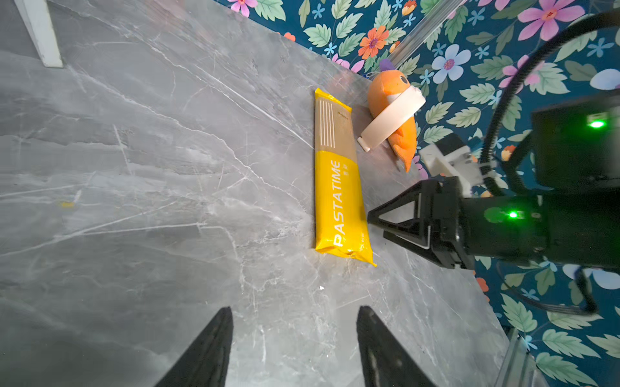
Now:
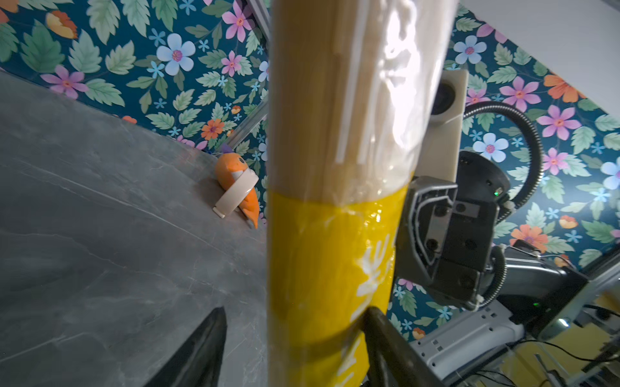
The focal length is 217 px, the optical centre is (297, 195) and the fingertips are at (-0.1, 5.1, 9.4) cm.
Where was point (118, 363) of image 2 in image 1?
[241, 265]
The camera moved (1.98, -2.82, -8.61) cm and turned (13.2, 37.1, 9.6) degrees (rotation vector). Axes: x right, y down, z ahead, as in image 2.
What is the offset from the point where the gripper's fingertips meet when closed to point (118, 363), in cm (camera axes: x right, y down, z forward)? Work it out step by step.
Match in image 1: (241, 265)
Lens distortion: small
Corrected for the turn = (241, 265) rotated by (-13.2, -37.1, -9.6) degrees = (25, 424)
Disparity in x = 25 - 118 = -93 px
Pixels from centre = 25 - 297 = -272 px
Depth = (focal length * move right - pixels from centre * move ahead) / disparity = (217 * 1.98 - (-272) * (-8.61)) / (-93) = (429.66 - 2341.92) / (-93) = -1912.26 / (-93) = 20.6 cm
Right of the camera ~ -17.1 cm
Down from the camera ~ 15.0 cm
From the fingertips = (right, down, depth) - fingertips = (-17.1, 15.0, 20.6) - (-0.1, 5.1, 9.4) = (-17.0, 9.9, 11.2) cm
Would the fingertips close on that exact spot? no
